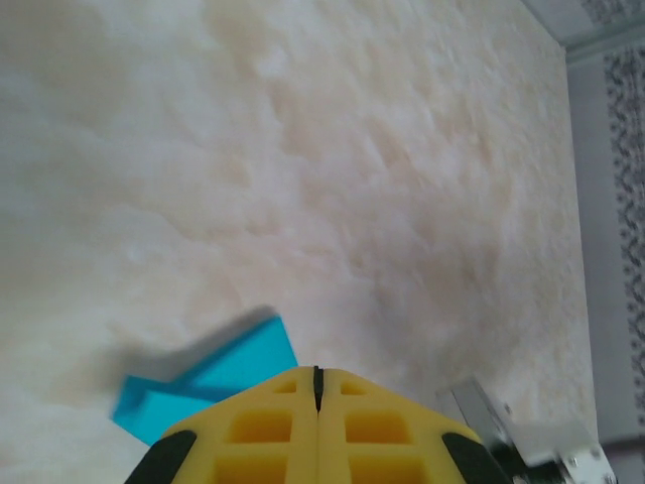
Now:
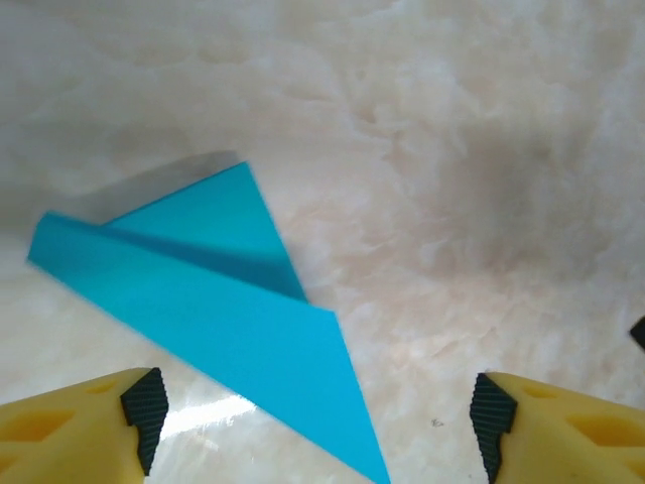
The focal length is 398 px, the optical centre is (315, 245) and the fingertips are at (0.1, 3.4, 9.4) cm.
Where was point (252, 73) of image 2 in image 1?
[283, 241]
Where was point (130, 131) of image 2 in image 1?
[198, 295]
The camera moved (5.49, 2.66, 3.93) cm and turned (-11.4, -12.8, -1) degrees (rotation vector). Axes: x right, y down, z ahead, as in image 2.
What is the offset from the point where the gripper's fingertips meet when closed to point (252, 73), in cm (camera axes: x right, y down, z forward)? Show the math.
In image 1: (283, 241)
Lens distortion: small
Corrected for the turn = (283, 241) rotated by (11.4, 12.8, 1) degrees = (374, 160)
Disparity in x = 374 - 252 = 122 px
Pixels from centre = 374 - 315 = 59 px
Depth = (focal length * move right - pixels from centre * move ahead) / disparity = (398 * 5.49 - 59 * 3.93) / 122 = (2185.02 - 231.87) / 122 = 1953.15 / 122 = 16.0 cm
Right of the camera = (x - centre x) * depth / focal length = (252 - 315) * 16.0 / 398 = -2.5 cm
Down from the camera = (y - centre y) * depth / focal length = (73 - 245) * 16.0 / 398 = -6.9 cm
Offset = (right, down, depth) - fingertips = (-2.5, -6.9, 16.0) - (0.1, 3.4, 9.4) = (-2.6, -10.3, 6.6) cm
Is that point where the fingertips would close? no
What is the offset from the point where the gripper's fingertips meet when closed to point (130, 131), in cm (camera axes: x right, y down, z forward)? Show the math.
In image 1: (198, 295)
Lens distortion: small
Corrected for the turn = (198, 295) rotated by (11.4, 12.8, 1) degrees = (291, 214)
Disparity in x = 291 - 130 = 161 px
Pixels from centre = 291 - 315 = -24 px
Depth = (focal length * move right - pixels from centre * move ahead) / disparity = (398 * 5.49 - (-24) * 3.93) / 161 = (2185.02 - (-94.32)) / 161 = 2279.34 / 161 = 14.2 cm
Right of the camera = (x - centre x) * depth / focal length = (130 - 315) * 14.2 / 398 = -6.6 cm
Down from the camera = (y - centre y) * depth / focal length = (131 - 245) * 14.2 / 398 = -4.1 cm
Offset = (right, down, depth) - fingertips = (-6.6, -4.1, 14.2) - (0.1, 3.4, 9.4) = (-6.7, -7.5, 4.8) cm
Is that point where the fingertips would close? no
